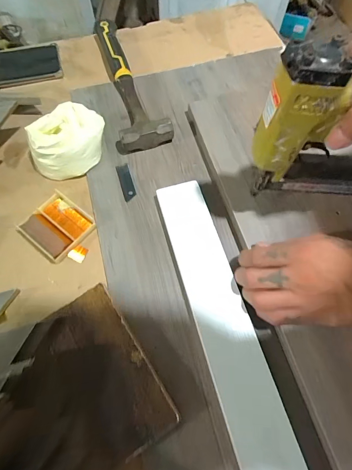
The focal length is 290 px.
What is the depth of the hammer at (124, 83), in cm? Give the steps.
Opposite edges: (110, 20), (134, 152)
Actual size across the line of sight ≈ 20.7 cm
Size in pixels = √((134 - 110)² + (152 - 20)²) = 134 px
Distance = focal length × actual size / size in pixels = 290 × 20.7 / 134 = 44.8 cm
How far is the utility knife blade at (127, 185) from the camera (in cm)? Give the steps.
Opposite edges: (120, 165), (131, 199)
Actual size across the line of sight ≈ 4.7 cm
Size in pixels = √((131 - 120)² + (199 - 165)²) = 36 px
Distance = focal length × actual size / size in pixels = 290 × 4.7 / 36 = 37.9 cm
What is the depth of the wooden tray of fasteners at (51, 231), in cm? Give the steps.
Opposite edges: (32, 213), (82, 261)
Actual size across the line of sight ≈ 8.4 cm
Size in pixels = √((82 - 32)² + (261 - 213)²) = 69 px
Distance = focal length × actual size / size in pixels = 290 × 8.4 / 69 = 35.3 cm
